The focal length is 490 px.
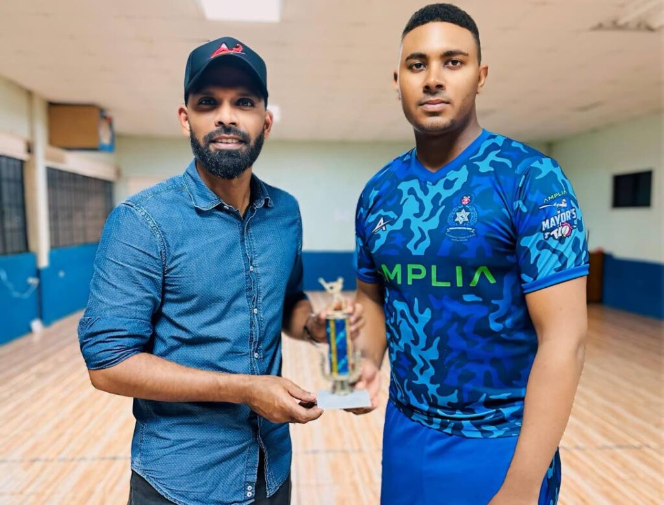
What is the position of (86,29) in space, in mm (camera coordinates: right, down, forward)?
(-1974, -1794, 3908)

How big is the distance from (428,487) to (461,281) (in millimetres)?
487

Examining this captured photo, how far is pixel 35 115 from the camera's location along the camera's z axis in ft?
19.7

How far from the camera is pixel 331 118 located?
23.9ft

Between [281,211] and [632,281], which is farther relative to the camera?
[632,281]

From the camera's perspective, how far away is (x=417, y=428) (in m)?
1.15

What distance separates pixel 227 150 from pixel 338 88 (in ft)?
15.6

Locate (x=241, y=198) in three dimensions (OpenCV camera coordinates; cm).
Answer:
(-24, -14, 127)

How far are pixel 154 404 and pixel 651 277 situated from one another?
7.91 meters

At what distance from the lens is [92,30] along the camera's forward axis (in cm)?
392

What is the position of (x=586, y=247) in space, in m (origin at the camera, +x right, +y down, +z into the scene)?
(0.53, -0.01, 1.01)

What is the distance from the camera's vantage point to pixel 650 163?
23.5ft

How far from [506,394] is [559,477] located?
0.86 feet

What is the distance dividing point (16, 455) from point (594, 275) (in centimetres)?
841

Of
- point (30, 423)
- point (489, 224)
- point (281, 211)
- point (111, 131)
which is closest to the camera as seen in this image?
point (489, 224)

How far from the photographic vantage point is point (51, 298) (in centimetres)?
652

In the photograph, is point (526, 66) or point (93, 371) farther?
point (526, 66)

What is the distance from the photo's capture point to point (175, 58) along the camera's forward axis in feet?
15.1

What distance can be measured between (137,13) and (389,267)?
11.3 feet

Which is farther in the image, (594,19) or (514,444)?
(594,19)

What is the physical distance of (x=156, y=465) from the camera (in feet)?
3.66

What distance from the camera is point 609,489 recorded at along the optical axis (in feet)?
8.58

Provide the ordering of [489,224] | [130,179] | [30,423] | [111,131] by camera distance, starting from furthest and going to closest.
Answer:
1. [130,179]
2. [111,131]
3. [30,423]
4. [489,224]
